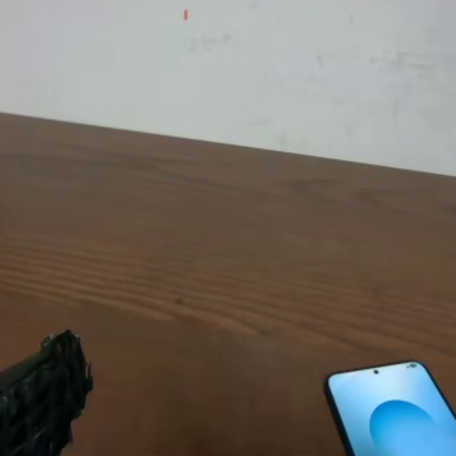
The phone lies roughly 20.0 cm from the fingertips.
